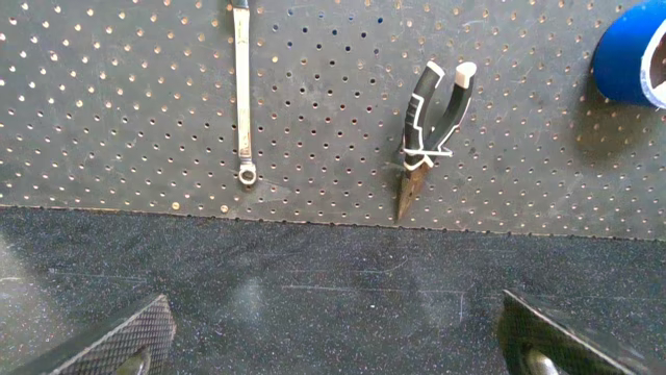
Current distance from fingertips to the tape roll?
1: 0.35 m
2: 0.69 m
1: 0.35 m
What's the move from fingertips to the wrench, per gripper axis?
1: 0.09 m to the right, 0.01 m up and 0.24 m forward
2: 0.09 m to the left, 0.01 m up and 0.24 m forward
2: 0.09 m to the left, 0.01 m up and 0.24 m forward
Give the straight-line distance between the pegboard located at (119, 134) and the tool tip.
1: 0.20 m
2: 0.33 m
2: 0.33 m
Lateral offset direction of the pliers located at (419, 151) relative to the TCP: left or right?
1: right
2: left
1: right
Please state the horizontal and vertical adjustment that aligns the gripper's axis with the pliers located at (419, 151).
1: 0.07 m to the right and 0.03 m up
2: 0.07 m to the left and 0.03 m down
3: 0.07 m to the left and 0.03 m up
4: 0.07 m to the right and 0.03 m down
4: 0.07 m to the right and 0.03 m down
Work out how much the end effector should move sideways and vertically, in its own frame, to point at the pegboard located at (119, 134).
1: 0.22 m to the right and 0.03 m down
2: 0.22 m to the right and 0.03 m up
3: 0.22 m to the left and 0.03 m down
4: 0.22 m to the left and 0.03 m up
3: 0.22 m to the left and 0.03 m down
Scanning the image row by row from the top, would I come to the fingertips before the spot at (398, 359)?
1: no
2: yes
2: yes
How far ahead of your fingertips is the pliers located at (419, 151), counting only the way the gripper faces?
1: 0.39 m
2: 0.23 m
2: 0.23 m
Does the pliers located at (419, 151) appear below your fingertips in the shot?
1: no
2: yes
1: no
